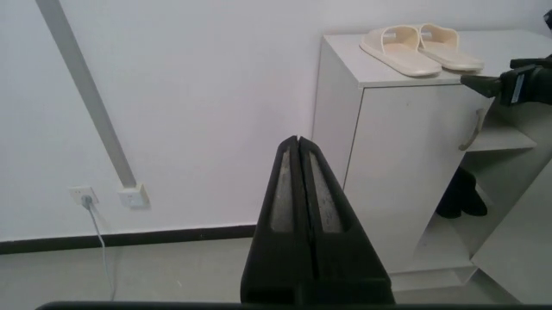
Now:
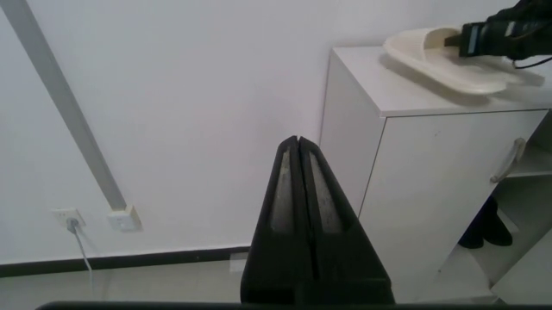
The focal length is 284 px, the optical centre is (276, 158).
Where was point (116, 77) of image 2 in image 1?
[131, 63]
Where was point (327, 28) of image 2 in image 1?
[317, 19]
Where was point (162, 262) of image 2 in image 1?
[168, 239]
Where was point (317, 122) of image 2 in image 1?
[310, 105]
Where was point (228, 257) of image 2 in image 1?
[230, 236]
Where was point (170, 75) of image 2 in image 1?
[179, 61]
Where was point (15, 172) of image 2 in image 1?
[38, 151]
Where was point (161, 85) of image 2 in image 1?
[171, 70]
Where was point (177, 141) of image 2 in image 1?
[184, 122]
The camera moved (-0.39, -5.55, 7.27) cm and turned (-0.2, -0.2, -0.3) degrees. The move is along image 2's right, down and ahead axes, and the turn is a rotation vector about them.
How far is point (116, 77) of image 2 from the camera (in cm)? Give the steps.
In image 1: (131, 63)
Lens distortion: small
With the camera's turn undone = (131, 63) rotated by (0.2, 0.2, 0.3) degrees = (133, 61)
Parallax in x = 133 - 116 = 17 px
Pixels from centre = 133 - 276 = -143 px
Depth = (focal length * move right - pixels from centre * move ahead) / parallax = (284 * (-0.39) - (-143) * 7.27) / 17 = (-110.76 - (-1039.61)) / 17 = 928.85 / 17 = 54.6 cm
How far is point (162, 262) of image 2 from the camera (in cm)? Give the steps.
In image 1: (168, 239)
Lens distortion: small
With the camera's turn undone = (168, 239) rotated by (0.2, 0.2, 0.3) degrees = (169, 237)
Parallax in y = 237 - 262 = -25 px
Pixels from centre = 237 - 158 = 79 px
Depth = (focal length * move down - pixels from centre * move ahead) / parallax = (284 * (-5.55) - 79 * 7.27) / (-25) = (-1576.2 - 574.33) / (-25) = -2150.53 / (-25) = 86.0 cm
